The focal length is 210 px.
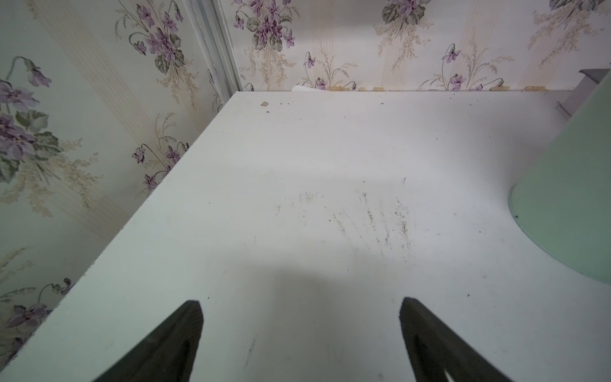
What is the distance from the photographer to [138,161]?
1.000ft

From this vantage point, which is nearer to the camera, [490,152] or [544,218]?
[544,218]

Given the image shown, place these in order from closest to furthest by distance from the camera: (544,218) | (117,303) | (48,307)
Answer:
(544,218), (117,303), (48,307)

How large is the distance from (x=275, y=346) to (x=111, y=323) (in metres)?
0.140

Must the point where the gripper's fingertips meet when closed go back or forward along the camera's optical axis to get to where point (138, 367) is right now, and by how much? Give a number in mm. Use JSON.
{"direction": "back", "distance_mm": 35}

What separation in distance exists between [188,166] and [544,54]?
534 mm

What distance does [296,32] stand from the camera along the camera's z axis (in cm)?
37.5

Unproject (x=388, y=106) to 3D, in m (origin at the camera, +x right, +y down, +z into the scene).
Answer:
(0.133, -0.119, 0.329)

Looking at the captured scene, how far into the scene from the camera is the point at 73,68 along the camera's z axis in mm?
230

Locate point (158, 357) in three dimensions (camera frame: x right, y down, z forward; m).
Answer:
(-0.045, 0.049, 0.067)

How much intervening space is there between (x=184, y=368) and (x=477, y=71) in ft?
1.593

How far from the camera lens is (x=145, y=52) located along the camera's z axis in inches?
11.86

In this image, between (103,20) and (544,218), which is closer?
(544,218)

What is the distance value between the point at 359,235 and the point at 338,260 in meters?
0.031

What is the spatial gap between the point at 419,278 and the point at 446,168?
0.130m

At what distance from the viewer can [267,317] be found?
0.163 m

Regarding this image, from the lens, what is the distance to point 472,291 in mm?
158

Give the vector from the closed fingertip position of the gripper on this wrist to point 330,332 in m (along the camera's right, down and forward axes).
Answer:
(0.021, 0.045, 0.057)

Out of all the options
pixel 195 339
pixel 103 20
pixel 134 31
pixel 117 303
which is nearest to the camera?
pixel 195 339

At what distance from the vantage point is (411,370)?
13.4 cm

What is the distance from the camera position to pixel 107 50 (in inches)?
10.16

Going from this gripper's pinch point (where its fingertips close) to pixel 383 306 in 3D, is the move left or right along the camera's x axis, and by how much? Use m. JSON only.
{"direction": "right", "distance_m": 0.061}

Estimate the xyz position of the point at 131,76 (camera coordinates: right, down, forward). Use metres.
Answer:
(-0.228, -0.141, 0.286)

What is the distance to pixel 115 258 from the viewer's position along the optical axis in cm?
21.5

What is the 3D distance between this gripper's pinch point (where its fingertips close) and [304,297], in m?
0.080

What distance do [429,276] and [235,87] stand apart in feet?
1.486

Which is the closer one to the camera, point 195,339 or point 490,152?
point 195,339
